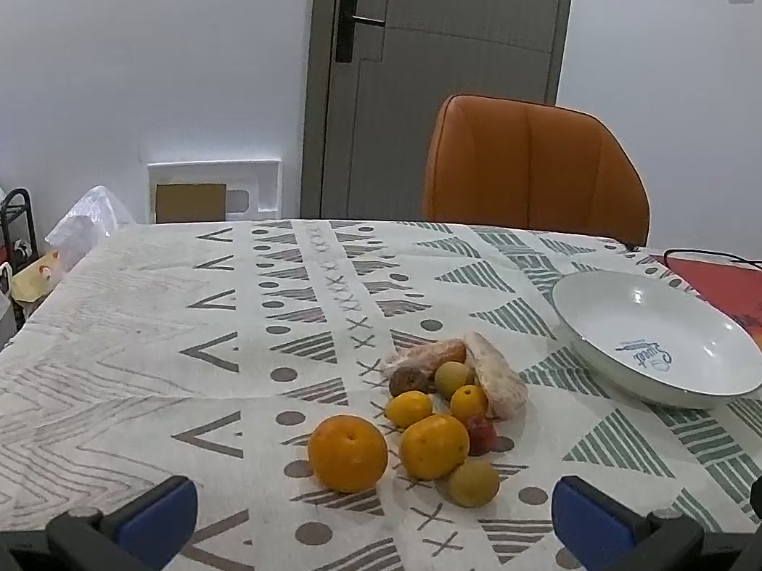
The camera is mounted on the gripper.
Operator: Facing the lens head-on, would the white plate seen at (646, 334) be off to your left or right?
Robot: Left.
Operator: Which side of the image, left or right, is farther from the white plate seen at (646, 334)?
Robot: Left.
